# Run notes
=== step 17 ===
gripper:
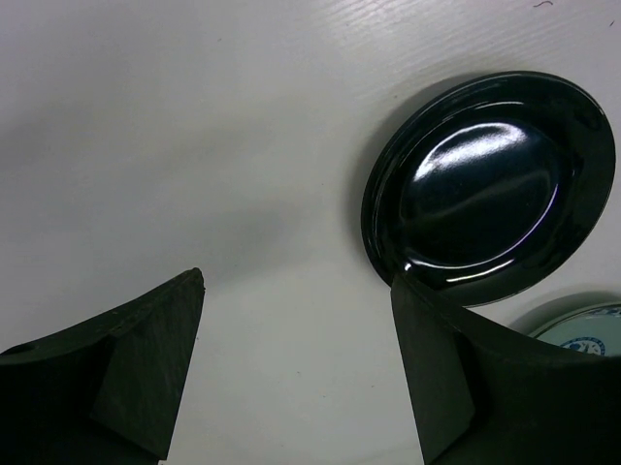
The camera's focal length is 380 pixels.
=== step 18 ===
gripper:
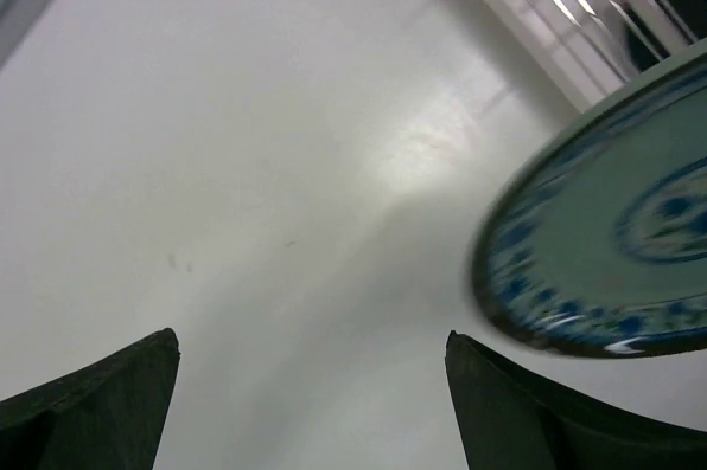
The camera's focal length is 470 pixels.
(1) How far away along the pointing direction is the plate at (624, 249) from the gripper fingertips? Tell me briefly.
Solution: It's 2.8 cm.
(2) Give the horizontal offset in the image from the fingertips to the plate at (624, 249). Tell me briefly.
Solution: About 10.7 cm right.
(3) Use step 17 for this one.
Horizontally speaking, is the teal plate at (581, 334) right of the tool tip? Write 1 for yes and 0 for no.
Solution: 1
